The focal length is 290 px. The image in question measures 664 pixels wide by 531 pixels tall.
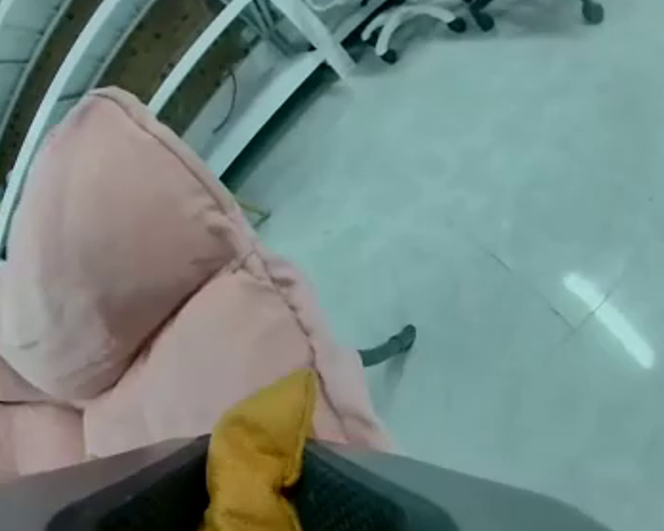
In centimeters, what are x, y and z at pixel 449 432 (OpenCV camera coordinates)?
(22.2, 28.6, 46.5)

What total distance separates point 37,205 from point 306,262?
2.571ft

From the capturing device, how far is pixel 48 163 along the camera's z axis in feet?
0.46

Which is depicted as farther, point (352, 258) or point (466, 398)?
point (352, 258)

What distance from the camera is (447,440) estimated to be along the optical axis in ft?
1.51

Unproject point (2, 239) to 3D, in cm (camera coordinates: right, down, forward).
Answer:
(-184.8, -23.3, 99.7)

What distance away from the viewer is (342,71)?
1.39 meters

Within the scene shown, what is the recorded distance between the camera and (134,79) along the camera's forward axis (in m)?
1.43

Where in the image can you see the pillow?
(124, 249)

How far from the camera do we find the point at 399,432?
20.06 inches

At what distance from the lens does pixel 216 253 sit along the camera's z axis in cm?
18.0

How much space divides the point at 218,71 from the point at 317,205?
143.0 centimetres

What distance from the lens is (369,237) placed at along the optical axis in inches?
32.03

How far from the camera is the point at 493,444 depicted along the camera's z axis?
0.42 meters

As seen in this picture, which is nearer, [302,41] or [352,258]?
[352,258]

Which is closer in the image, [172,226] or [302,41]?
[172,226]

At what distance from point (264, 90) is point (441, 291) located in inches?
59.73

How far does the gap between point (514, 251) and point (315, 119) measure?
44.84 inches
